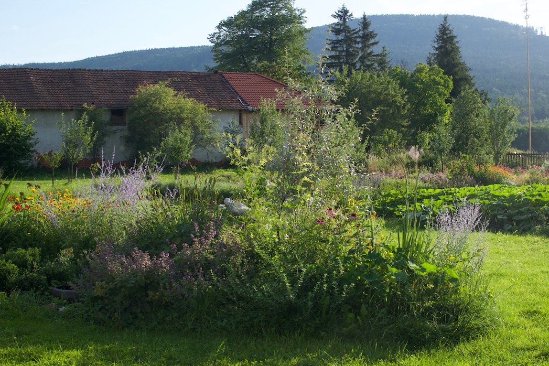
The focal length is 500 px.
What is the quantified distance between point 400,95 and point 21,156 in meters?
21.4

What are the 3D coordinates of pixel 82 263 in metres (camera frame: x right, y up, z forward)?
(-2.12, -0.89, 5.55)

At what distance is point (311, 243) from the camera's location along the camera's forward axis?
488 cm

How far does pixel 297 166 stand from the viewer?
607cm

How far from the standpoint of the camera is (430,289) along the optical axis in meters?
4.50

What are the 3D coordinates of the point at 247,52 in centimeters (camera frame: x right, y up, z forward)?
(-226, 1082, 4169)

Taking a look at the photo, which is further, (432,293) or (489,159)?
(489,159)

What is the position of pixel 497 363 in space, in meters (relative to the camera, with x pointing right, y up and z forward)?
(1.69, -1.37, 3.81)

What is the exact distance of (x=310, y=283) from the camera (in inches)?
180

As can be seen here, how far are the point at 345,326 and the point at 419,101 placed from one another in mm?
37383

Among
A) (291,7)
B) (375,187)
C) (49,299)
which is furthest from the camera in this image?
(291,7)

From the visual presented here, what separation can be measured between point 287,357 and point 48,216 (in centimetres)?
404

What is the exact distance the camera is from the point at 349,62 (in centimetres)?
4687

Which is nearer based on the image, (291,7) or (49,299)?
(49,299)

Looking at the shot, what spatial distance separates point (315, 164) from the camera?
600cm

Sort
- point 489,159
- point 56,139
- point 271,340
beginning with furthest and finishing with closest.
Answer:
point 56,139
point 489,159
point 271,340

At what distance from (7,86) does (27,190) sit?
13.5 metres

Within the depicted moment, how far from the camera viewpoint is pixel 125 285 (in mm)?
4587

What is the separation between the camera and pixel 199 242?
5.16 meters

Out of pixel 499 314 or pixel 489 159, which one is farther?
pixel 489 159

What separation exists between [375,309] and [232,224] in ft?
6.82

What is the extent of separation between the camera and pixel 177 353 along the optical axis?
397 centimetres

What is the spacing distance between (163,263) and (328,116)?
294 centimetres
